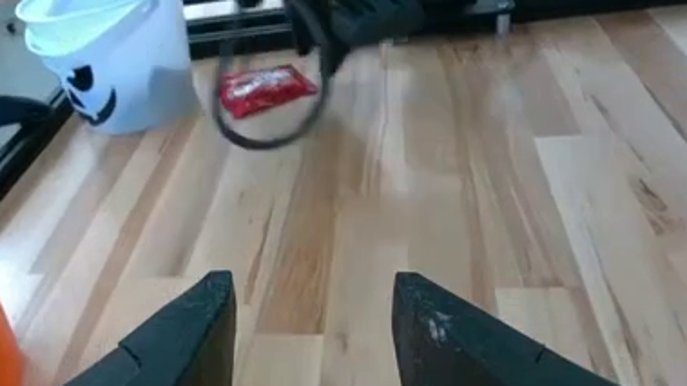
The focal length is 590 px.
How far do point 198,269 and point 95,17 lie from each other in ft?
0.734

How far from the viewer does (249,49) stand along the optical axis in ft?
2.031

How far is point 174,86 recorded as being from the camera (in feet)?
1.665

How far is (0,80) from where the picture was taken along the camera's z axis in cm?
301.1

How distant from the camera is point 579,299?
30.9cm

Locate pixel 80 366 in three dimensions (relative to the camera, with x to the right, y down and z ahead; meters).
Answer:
(-0.143, 0.095, 0.302)

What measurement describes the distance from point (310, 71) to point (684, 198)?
32.6cm

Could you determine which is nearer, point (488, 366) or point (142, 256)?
point (488, 366)

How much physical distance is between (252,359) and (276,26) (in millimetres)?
412

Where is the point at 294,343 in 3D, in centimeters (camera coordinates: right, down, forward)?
(-2.6, 7.8, 30.3)

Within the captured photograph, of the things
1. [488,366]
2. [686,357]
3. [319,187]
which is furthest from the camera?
[319,187]

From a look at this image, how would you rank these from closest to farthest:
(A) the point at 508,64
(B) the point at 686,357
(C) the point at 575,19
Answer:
(B) the point at 686,357 < (A) the point at 508,64 < (C) the point at 575,19

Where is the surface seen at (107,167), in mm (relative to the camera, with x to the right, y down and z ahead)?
(-195, -21, 465)

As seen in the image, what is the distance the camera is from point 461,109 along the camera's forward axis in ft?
1.549

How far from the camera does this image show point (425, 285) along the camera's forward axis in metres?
0.099

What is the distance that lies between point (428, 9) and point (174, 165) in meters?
0.293

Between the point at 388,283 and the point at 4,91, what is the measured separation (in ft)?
10.467

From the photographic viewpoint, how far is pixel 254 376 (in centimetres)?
28.8

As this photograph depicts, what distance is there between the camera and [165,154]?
470mm

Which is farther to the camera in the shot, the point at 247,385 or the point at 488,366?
the point at 247,385

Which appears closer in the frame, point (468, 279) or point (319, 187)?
point (468, 279)

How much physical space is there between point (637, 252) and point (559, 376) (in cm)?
29.2

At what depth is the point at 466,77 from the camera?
20.16 inches
